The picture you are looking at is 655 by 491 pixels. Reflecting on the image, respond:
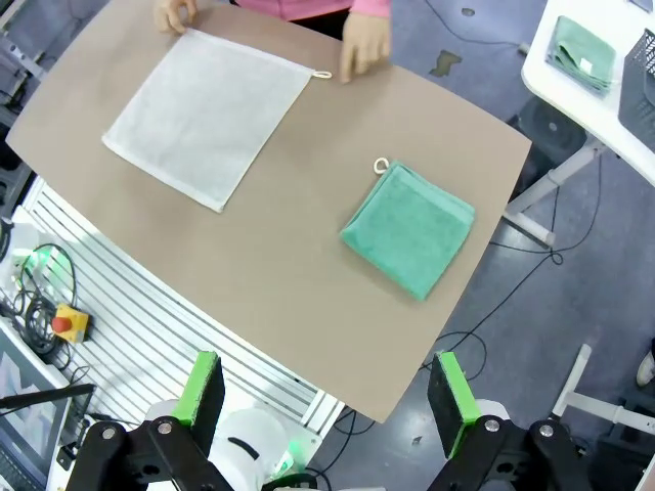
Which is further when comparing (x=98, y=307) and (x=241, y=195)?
(x=98, y=307)

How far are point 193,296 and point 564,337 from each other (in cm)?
153.8

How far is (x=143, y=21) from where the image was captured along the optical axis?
0.748 m

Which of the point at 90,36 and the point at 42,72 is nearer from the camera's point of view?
the point at 90,36

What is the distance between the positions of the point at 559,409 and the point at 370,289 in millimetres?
1343

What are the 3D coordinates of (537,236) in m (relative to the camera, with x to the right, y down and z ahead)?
(0.914, -0.076, 1.455)

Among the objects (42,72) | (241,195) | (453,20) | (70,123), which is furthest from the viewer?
(453,20)

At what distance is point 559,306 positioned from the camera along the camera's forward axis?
1.428 metres

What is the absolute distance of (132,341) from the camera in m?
0.753

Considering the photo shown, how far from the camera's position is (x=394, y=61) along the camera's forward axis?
1665mm

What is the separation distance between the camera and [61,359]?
0.752 m

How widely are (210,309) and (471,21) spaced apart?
203.4cm

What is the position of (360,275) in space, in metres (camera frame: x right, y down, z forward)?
(0.051, 0.036, 0.613)

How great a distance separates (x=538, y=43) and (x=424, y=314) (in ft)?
2.281

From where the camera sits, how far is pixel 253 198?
2.114 ft

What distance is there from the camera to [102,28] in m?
0.761

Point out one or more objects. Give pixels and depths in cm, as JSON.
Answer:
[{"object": "green towel", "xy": [409, 230], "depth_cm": 59.2}, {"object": "red stop button", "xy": [64, 322], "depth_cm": 68.0}]

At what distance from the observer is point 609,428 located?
4.236 ft
